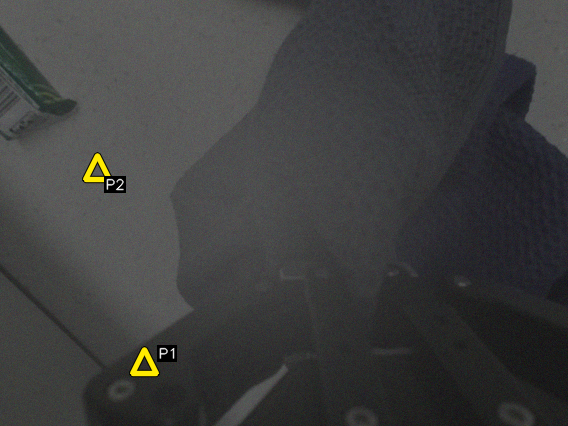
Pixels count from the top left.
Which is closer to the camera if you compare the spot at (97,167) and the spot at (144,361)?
the spot at (144,361)
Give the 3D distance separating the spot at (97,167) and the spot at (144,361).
approximately 22.7 centimeters
